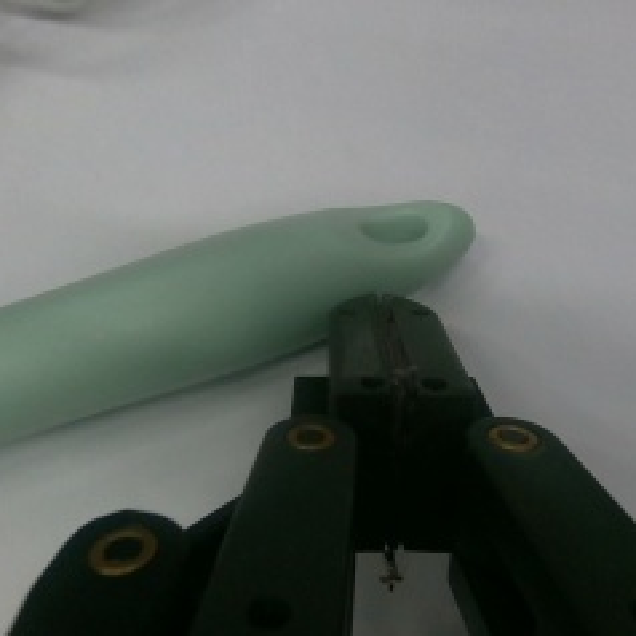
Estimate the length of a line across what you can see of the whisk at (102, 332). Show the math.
Real size ~ 2.5 cm
Edge pixels: (85, 278), (124, 403)
Size in the image = sqrt((124 - 85)**2 + (403 - 278)**2) = 131 px
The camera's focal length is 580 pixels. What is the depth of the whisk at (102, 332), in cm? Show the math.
Distance = focal length * real size / size in the image = 580 * 2.5 / 131 = 11.1 cm
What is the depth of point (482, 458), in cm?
6.8
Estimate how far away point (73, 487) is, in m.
0.109
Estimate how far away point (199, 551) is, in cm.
6.0
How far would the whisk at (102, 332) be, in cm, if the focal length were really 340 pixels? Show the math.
Distance = focal length * real size / size in the image = 340 * 2.5 / 131 = 6.5 cm
